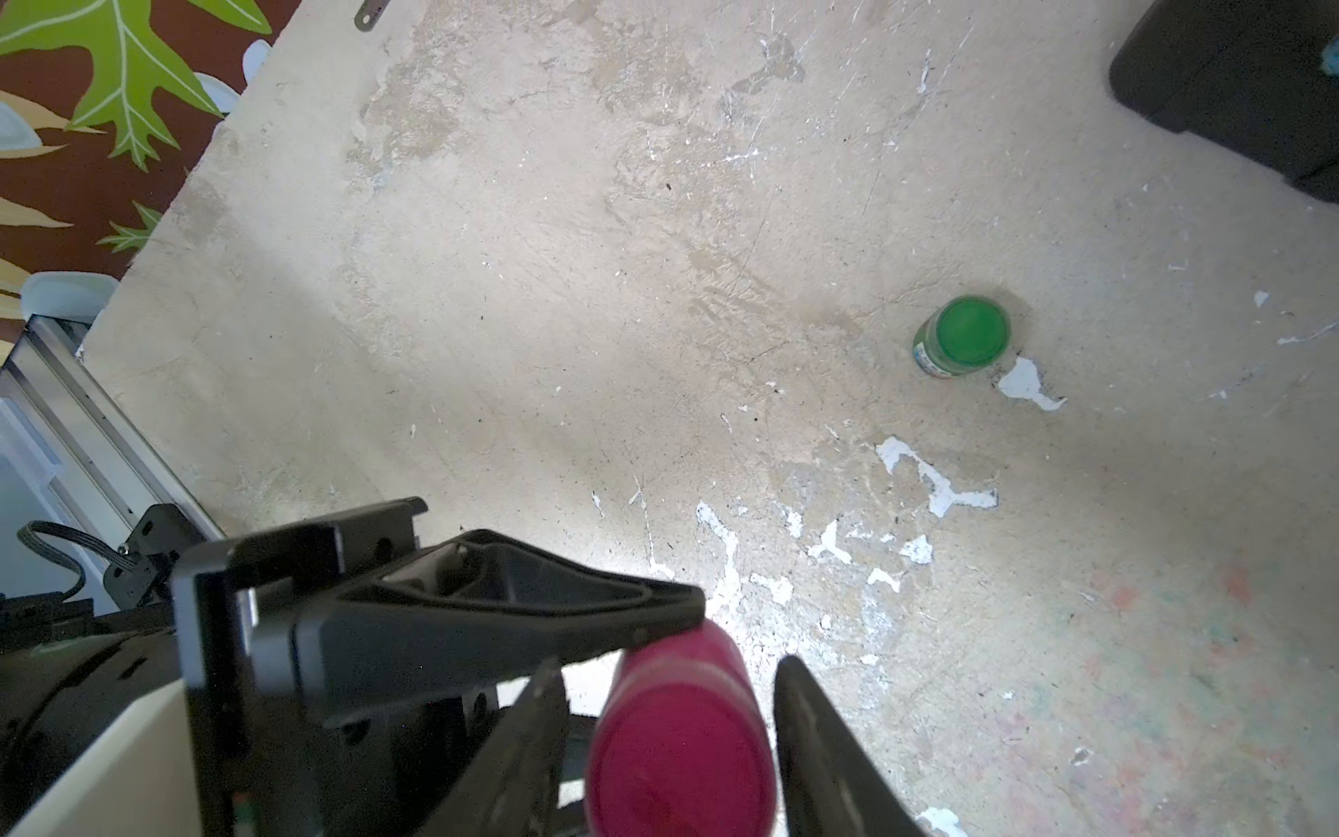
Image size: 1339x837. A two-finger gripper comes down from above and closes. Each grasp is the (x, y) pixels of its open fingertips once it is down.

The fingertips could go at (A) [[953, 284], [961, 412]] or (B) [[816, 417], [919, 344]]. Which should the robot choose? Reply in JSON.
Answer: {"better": "A", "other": "finger_hits_object"}

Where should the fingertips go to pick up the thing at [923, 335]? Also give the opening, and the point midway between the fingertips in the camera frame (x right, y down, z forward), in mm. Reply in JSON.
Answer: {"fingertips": [[916, 301], [981, 394]], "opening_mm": 55, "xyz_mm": [147, -34, 246]}

